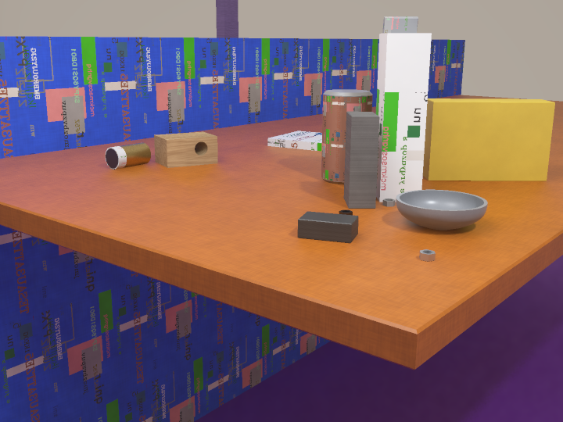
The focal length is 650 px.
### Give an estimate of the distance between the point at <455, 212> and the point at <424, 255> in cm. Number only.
8.4

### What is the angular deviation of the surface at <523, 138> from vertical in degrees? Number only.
0

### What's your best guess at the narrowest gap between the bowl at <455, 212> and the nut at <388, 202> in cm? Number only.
4.3

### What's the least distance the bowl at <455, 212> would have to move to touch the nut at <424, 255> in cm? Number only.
6.4

